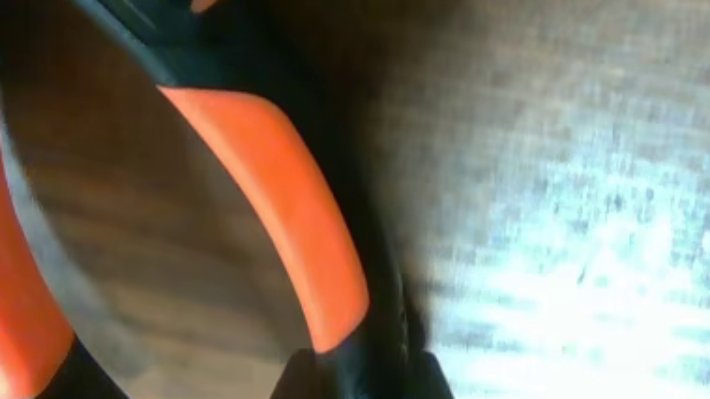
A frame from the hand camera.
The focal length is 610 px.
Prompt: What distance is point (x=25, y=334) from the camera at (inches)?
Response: ~3.0 inches

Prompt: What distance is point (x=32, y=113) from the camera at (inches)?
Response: ~3.3 inches

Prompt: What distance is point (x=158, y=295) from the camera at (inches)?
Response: ~4.0 inches

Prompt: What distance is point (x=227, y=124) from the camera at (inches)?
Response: ~2.5 inches

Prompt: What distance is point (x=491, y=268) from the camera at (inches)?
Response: ~3.6 inches

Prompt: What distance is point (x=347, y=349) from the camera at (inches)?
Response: ~3.1 inches

